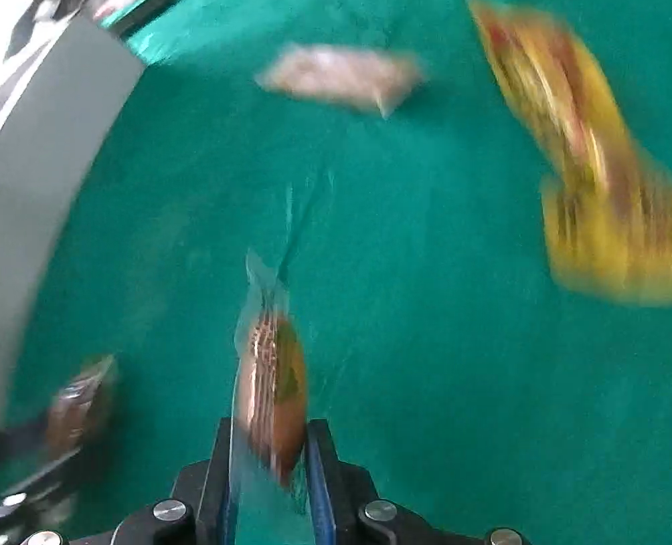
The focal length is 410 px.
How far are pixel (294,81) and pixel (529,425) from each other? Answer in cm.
23.9 cm
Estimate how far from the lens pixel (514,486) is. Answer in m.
0.132 m
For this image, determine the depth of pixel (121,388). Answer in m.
0.218 m
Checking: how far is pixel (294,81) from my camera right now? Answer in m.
0.257 m
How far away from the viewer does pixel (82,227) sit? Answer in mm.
302 mm
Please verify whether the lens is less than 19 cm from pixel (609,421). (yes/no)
yes
